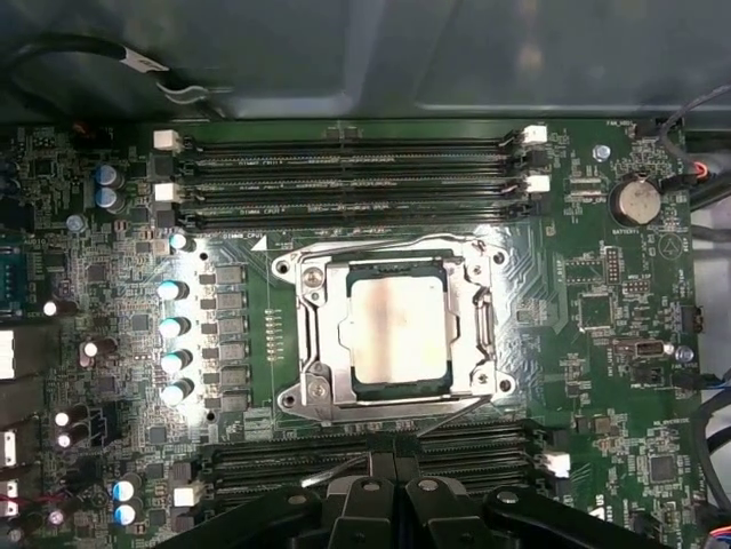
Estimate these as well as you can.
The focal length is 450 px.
Does the socket @ <311, 344> lie beyond 90 mm of the camera?
a) No
b) Yes
b)
Depth estimate for the point at <707, 46>, please.
a) 154 mm
b) 291 mm
c) 43 mm
d) 81 mm
a)
Q: distance between the point at <55, 324> and the board @ <594, 344>?
a) 166 mm
b) 457 mm
c) 326 mm
d) 232 mm
d)
How far off is the cpu @ <396, 332> from the socket @ <311, 344>?
a) 10 mm
b) 5 mm
c) 19 mm
d) 36 mm
d)
